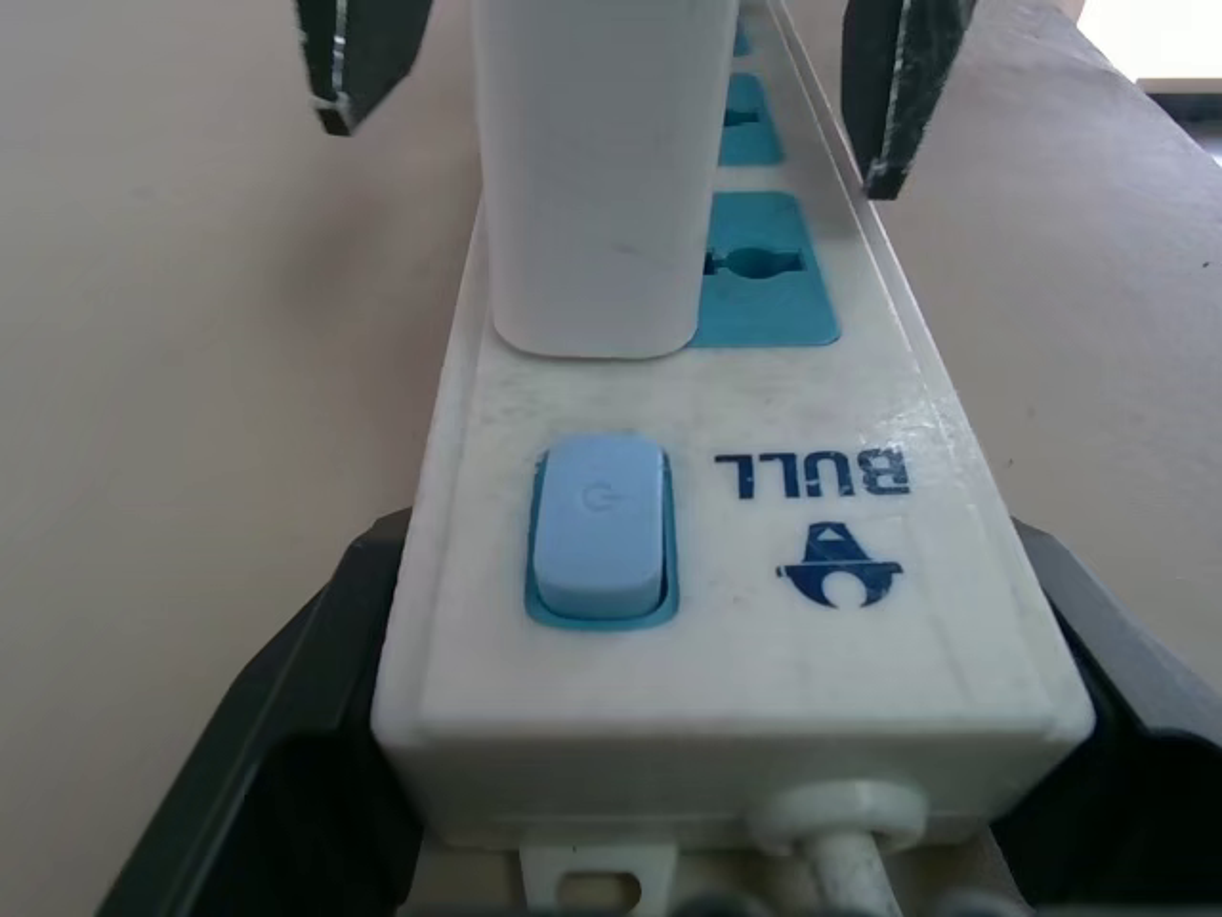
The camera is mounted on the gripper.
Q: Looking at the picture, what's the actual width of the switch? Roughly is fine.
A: roughly 1 cm
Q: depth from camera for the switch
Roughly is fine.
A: roughly 7 cm
